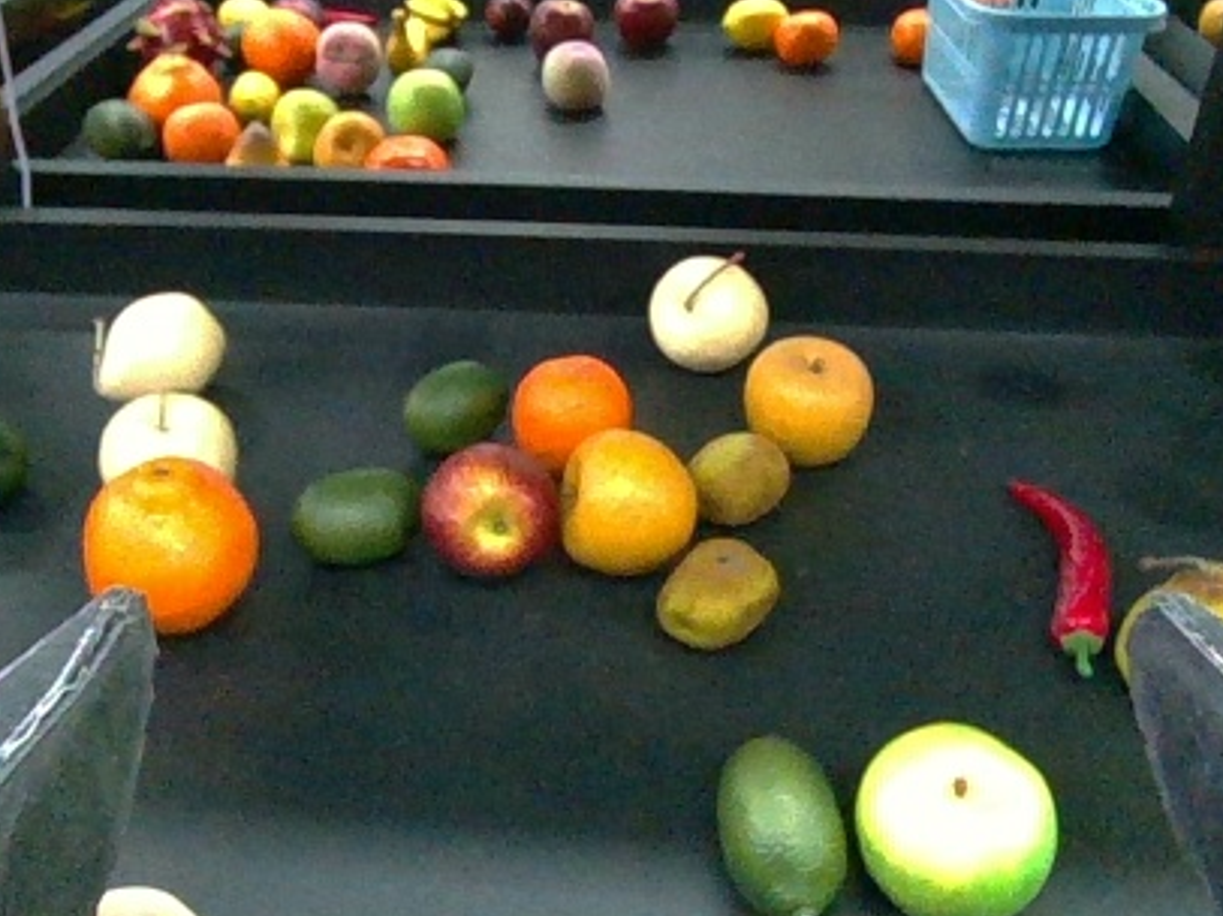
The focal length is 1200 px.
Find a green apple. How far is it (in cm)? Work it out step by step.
Location: (950, 806)
Edge pixels: (888, 893), (1022, 759)
Size in pixels = sqrt((1022 - 888)^2 + (893 - 759)^2) = 190 px
Real size ≈ 8.3 cm
Depth = focal length * real size / size in pixels = 1200 * 8.3 / 190 = 52.4 cm
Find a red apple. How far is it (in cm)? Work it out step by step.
Location: (489, 501)
Edge pixels: (423, 510), (558, 510)
Size in pixels = 558 - 423 = 135 px
Real size ≈ 7.9 cm
Depth = focal length * real size / size in pixels = 1200 * 7.9 / 135 = 70.2 cm
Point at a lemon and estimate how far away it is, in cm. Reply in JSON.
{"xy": [751, 22], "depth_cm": 164.2}
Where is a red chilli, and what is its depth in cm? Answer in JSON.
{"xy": [1079, 625], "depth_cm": 65.6}
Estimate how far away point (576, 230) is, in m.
0.975
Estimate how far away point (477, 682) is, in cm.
64.8
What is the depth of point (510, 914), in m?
0.530
